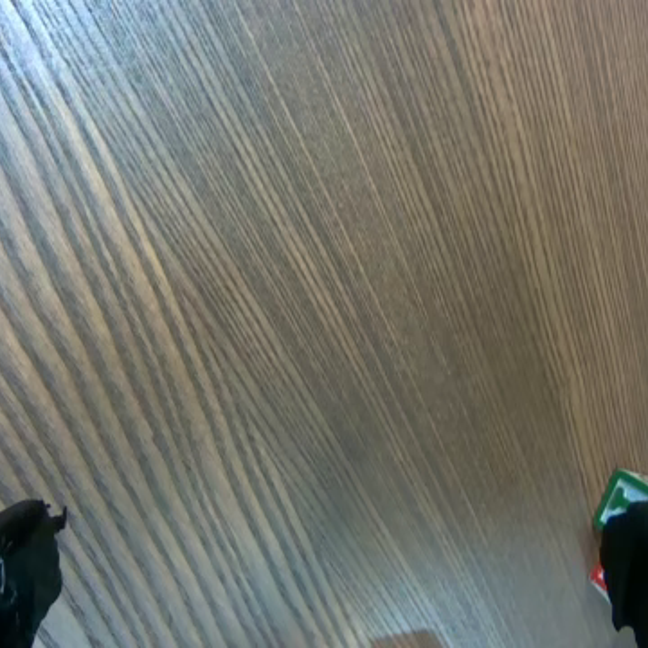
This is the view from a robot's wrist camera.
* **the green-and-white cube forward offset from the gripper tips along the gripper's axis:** 137mm
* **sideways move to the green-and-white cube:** right: 134mm
